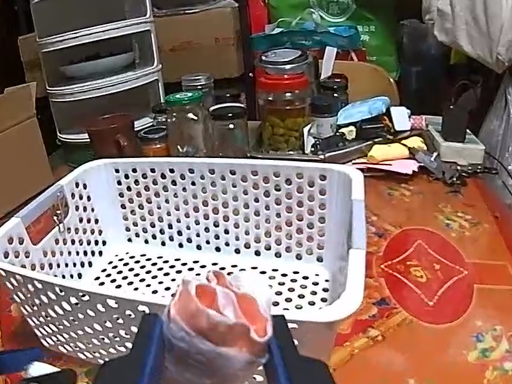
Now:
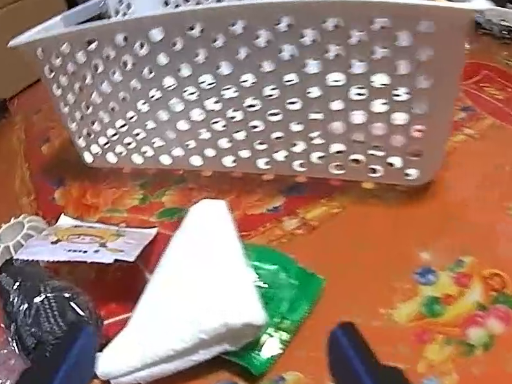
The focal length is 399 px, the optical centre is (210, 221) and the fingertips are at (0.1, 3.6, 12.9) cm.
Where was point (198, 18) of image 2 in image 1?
[112, 298]
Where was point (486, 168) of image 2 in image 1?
[375, 378]
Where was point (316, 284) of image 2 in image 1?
out of view
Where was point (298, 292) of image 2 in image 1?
out of view
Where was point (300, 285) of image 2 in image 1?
out of view
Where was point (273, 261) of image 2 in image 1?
out of view
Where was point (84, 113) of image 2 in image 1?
[38, 318]
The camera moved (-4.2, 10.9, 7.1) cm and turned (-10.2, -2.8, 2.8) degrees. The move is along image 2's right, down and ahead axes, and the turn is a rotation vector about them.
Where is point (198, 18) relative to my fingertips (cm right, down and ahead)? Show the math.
Same point in image 1: (112, 298)
Lens distortion: too large to triangulate
Estimated depth: about 18.1 cm
Right of the camera: about -0.6 cm
Down from the camera: about -10.2 cm
Offset = (right, down, depth) - fingertips = (-0.6, -10.2, 18.1) - (0.1, 3.6, 12.9) = (-0.7, -13.8, 5.2) cm
Between the fingers? no
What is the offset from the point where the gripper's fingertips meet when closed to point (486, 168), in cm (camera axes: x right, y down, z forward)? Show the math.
Same point in image 1: (375, 378)
Lens distortion: too large to triangulate
Estimated depth: about 23.8 cm
Right of the camera: about 20.1 cm
Down from the camera: about -3.9 cm
Offset = (right, down, depth) - fingertips = (20.1, -3.9, 23.8) - (0.1, 3.6, 12.9) = (20.0, -7.5, 10.9) cm
Between the fingers? no
